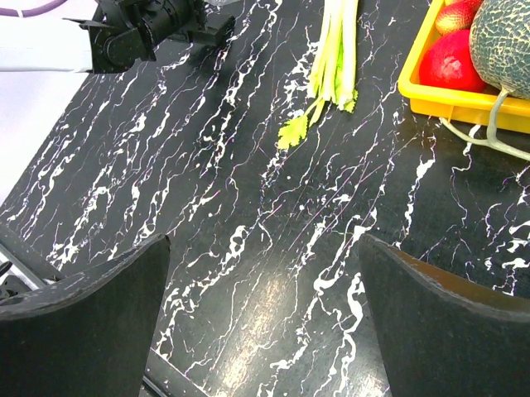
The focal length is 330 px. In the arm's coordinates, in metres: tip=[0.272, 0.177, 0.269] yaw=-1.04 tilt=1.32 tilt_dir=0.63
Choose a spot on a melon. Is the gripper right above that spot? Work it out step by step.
Melon: at (499, 35)
Spot straight below the gripper: (348, 306)
Gap right in the picture ≈ 0.165 m
Gap up in the picture ≈ 0.187 m
Picture right, in the arm's axes = (cos(yaw), sin(yaw)) = (cos(-1.04), sin(-1.04)) = (0.506, -0.862)
Picture up, in the arm's axes = (-sin(yaw), cos(yaw)) = (0.862, 0.506)
Move = gap right × picture right + gap up × picture up = 0.165 × (0.506, -0.862) + 0.187 × (0.862, 0.506) = (0.245, -0.048) m
Goal = tip + move = (0.272, 0.177) + (0.245, -0.048) = (0.517, 0.129) m
Length of the move = √(0.245² + (-0.048)²) = 0.250 m
Lined up (within 0.02 m)? 0.250 ≥ 0.02, so no
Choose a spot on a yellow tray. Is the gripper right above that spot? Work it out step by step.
Yellow tray: at (439, 102)
Spot straight below the gripper: (348, 306)
Gap right in the picture ≈ 0.132 m
Gap up in the picture ≈ 0.210 m
Picture right, in the arm's axes = (cos(yaw), sin(yaw)) = (cos(-1.04), sin(-1.04)) = (0.506, -0.862)
Picture up, in the arm's axes = (-sin(yaw), cos(yaw)) = (0.862, 0.506)
Move = gap right × picture right + gap up × picture up = 0.132 × (0.506, -0.862) + 0.210 × (0.862, 0.506) = (0.248, -0.008) m
Goal = tip + move = (0.272, 0.177) + (0.248, -0.008) = (0.520, 0.169) m
Length of the move = √(0.248² + (-0.008)²) = 0.248 m
Lined up (within 0.02 m)? 0.248 ≥ 0.02, so no
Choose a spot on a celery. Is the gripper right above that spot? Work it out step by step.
Celery: at (332, 78)
Spot straight below the gripper: (348, 306)
Gap right in the picture ≈ 0.015 m (measured in the arm's xy plane; from this camera angle, the point appears left of the landing spot)
Gap up in the picture ≈ 0.304 m
Picture right, in the arm's axes = (cos(yaw), sin(yaw)) = (cos(-1.04), sin(-1.04)) = (0.506, -0.862)
Picture up, in the arm's axes = (-sin(yaw), cos(yaw)) = (0.862, 0.506)
Move = gap right × picture right + gap up × picture up = 0.015 × (0.506, -0.862) + 0.304 × (0.862, 0.506) = (0.270, 0.141) m
Goal = tip + move = (0.272, 0.177) + (0.270, 0.141) = (0.542, 0.318) m
Length of the move = √(0.270² + 0.141²) = 0.305 m
Lined up (within 0.02 m)? 0.305 ≥ 0.02, so no
